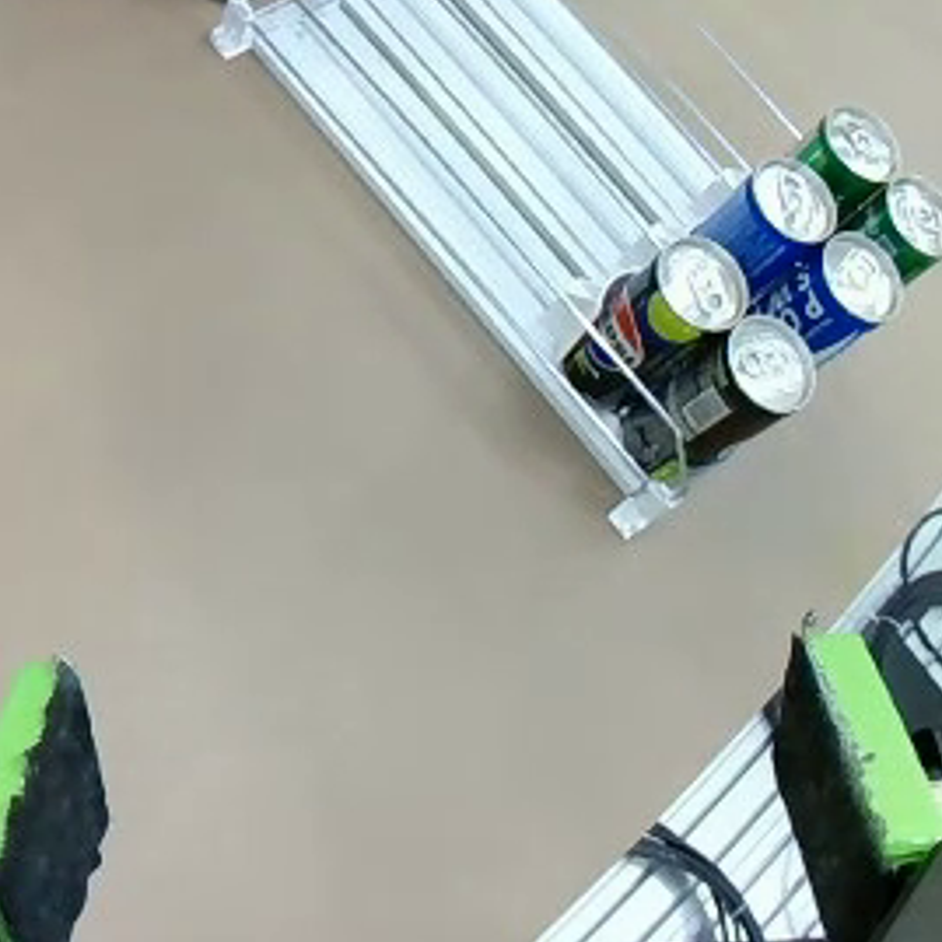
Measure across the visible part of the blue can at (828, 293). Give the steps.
Real span: about 4.9 cm
Opposite edges: (803, 257), (858, 334)
Span in pixels = sqrt((858 - 803)^2 + (334 - 257)^2) = 95 px
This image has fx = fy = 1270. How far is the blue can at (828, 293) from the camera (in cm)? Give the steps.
Distance from the camera = focal length * real span / span in pixels = 1270 * 4.9 / 95 = 65.5 cm
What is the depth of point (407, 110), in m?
0.753
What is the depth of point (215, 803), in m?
0.557
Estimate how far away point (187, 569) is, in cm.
60.1
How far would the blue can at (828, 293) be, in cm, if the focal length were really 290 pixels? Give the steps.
Distance from the camera = focal length * real span / span in pixels = 290 * 4.9 / 95 = 15.0 cm
